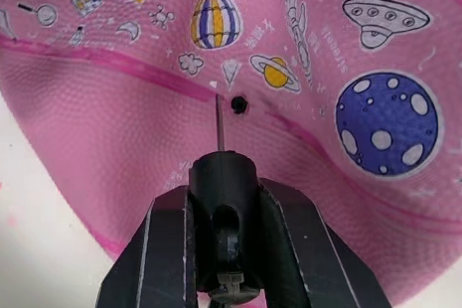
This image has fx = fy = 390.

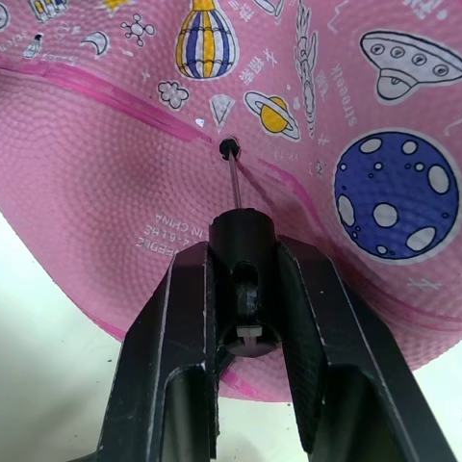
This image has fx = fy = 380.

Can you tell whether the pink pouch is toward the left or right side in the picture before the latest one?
right
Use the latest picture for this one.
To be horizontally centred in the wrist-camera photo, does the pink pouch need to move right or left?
right
